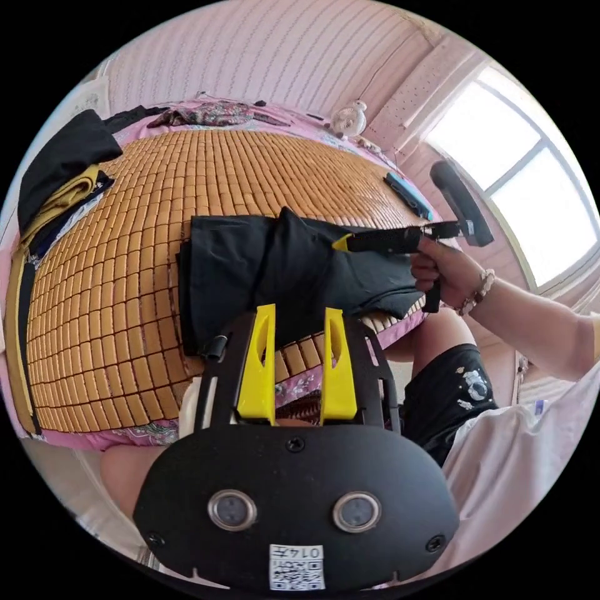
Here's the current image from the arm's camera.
3D dist the spot at pixel (167, 400) to the spot at pixel (234, 177) = 40.6 cm
more remote of the spot at pixel (167, 400) and the spot at pixel (170, 329) = the spot at pixel (170, 329)
point-to-point distance the spot at pixel (439, 210)–the spot at pixel (417, 172) = 40.4 cm
depth of the spot at pixel (307, 187) = 37.4 cm
viewer distance to the spot at pixel (439, 210) = 109.0 cm
